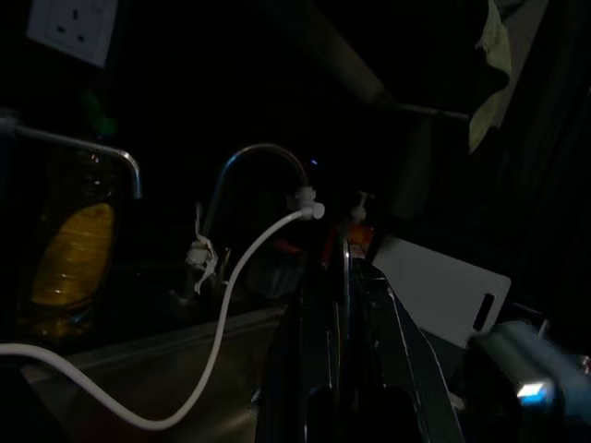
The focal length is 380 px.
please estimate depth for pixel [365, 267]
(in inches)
3 inches
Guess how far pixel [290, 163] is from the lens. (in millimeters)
634 millimeters
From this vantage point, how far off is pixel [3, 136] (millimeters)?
290 millimeters
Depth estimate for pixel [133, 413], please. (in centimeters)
49 centimeters
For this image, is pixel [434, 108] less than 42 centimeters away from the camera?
No
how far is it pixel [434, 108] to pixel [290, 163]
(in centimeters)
40 centimeters
